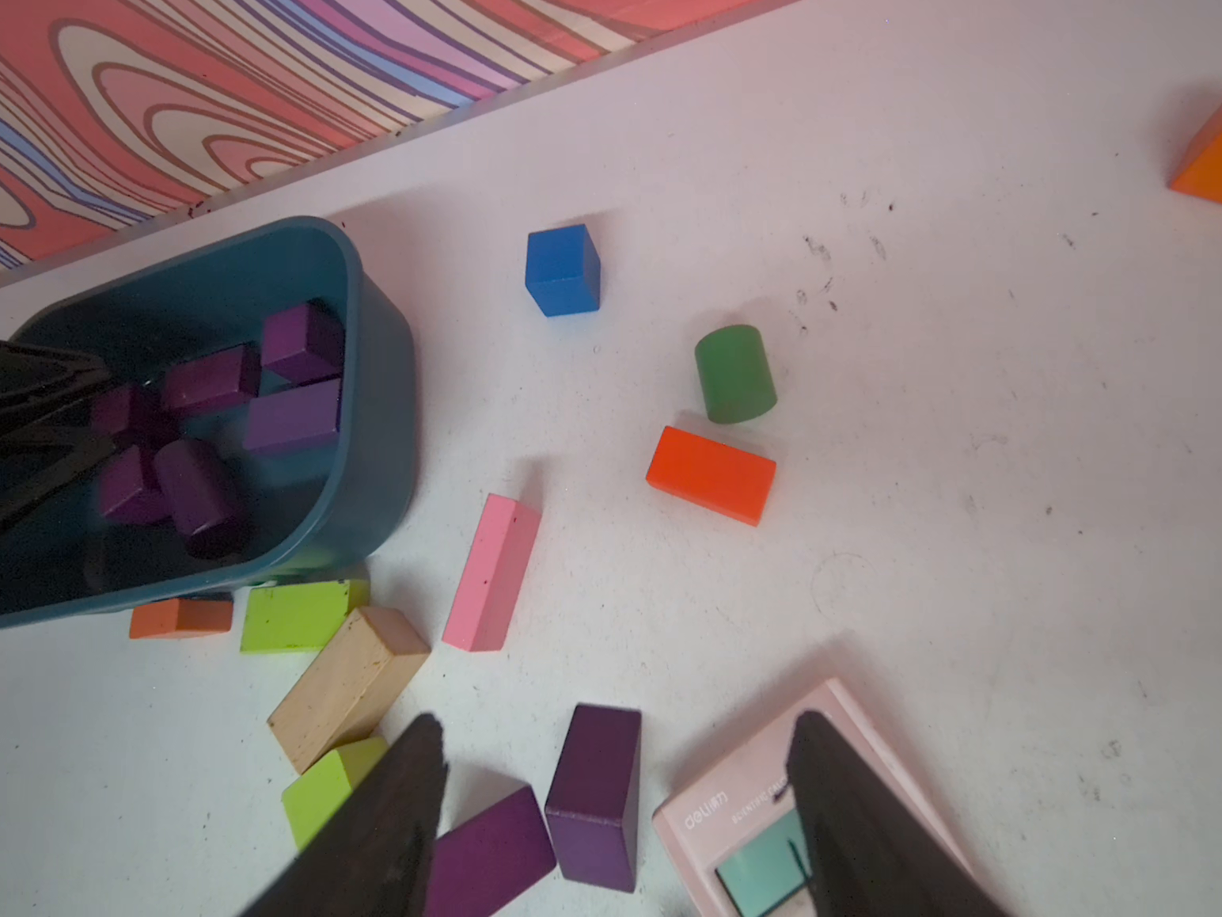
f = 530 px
I'm curious how wide the pink bar located at 510,523 is. (Unit: centimeters) Answer in a sentence. -> The estimated width of the pink bar located at 510,523 is 2.7 cm.
